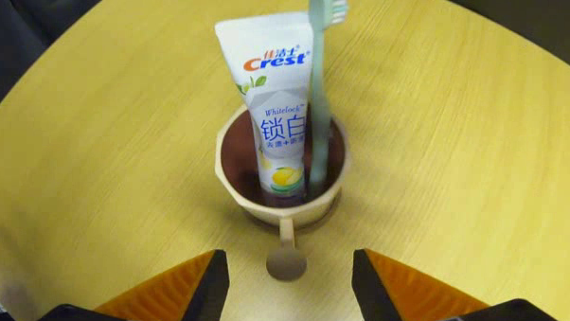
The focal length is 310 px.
The z-distance from the camera to the white toothpaste tube located at (x=275, y=95) is 13.7 centimetres.
Seen from the camera, the beige plastic cup located at (x=284, y=215) lies at a depth of 16.1 centimetres.
The z-distance from the camera to pixel (x=382, y=80) is 30.5 centimetres.
From the viewpoint of this photo, the yellow wood-grain desktop located at (x=483, y=133) is 27.2 centimetres away.
Measured point to point, the yellow wood-grain desktop located at (x=483, y=133) and the white toothpaste tube located at (x=275, y=95) are 25.2 centimetres apart.
The actual distance between the beige plastic cup located at (x=284, y=215) and pixel (x=181, y=115) is close to 20.6 centimetres.
Relative to the camera, pixel (x=167, y=170) sits at a depth of 29.0 centimetres.
